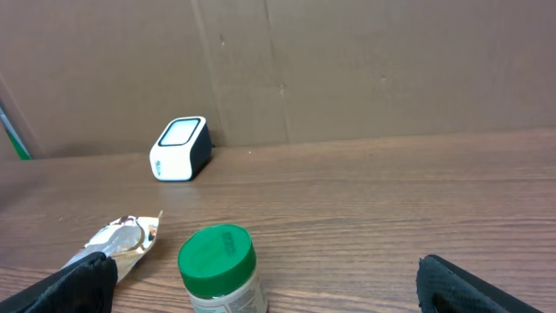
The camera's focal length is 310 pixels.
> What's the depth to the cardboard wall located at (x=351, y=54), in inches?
21.9 in
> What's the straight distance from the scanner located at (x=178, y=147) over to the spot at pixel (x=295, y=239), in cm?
30.3 cm
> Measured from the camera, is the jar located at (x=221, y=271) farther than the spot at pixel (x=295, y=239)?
no
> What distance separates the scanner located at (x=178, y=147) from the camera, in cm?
56.8 cm
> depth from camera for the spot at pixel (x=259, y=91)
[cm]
62.8 cm
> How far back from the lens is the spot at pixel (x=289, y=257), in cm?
35.7 cm
